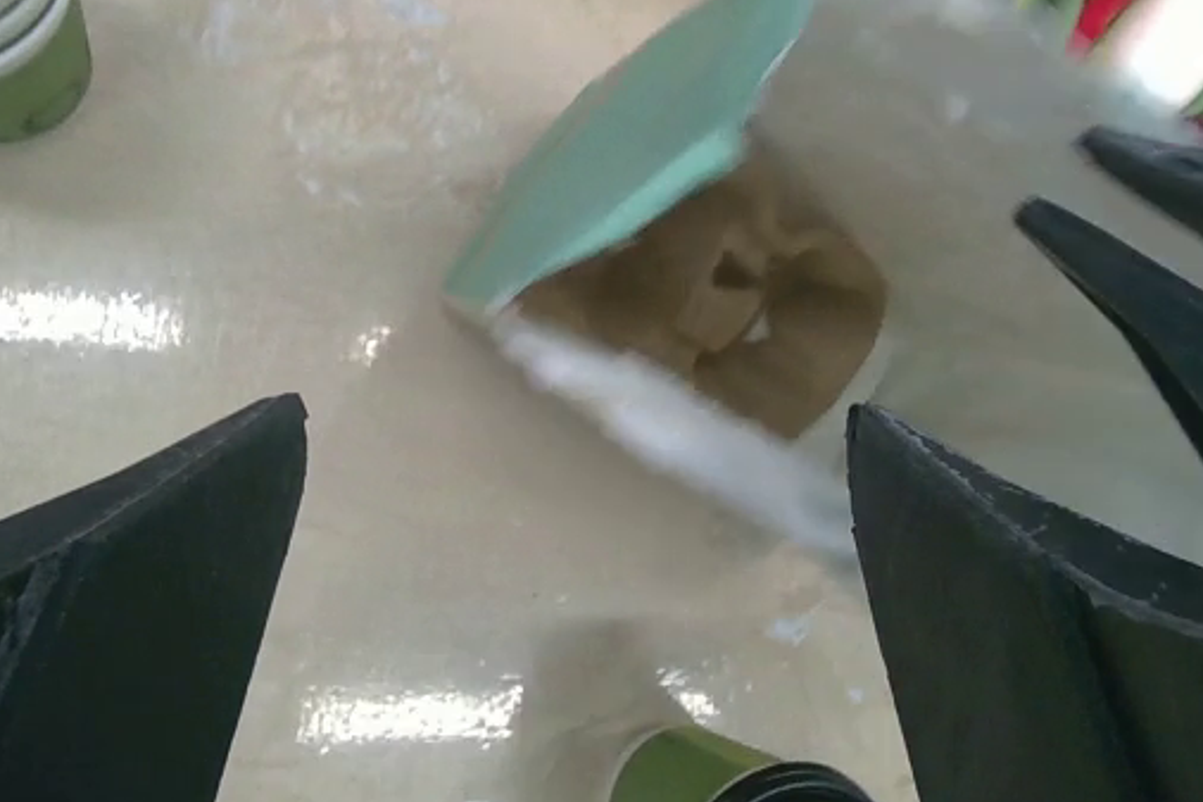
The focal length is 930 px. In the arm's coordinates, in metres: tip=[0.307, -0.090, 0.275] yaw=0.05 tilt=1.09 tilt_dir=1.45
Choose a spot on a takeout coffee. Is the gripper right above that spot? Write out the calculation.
Takeout coffee: at (740, 786)
Where the gripper would land: (400, 451)
Gap right in the image ≈ 0.105 m
Gap up in the image ≈ -0.110 m
Image right, in the arm's axes = (cos(yaw), sin(yaw)) = (cos(0.05), sin(0.05)) = (0.999, 0.050)
Image up, in the arm's axes = (-sin(yaw), cos(yaw)) = (-0.050, 0.999)
Move = gap right × image right + gap up × image up = 0.105 × (0.999, 0.050) + (-0.110) × (-0.050, 0.999) = (0.110, -0.105) m
New position = tip + move = (0.307, -0.090) + (0.110, -0.105) = (0.417, -0.195) m
Length of the move = √(0.110² + (-0.105)²) = 0.152 m
Lined up (within 0.02 m)? 0.152 ≥ 0.02, so no
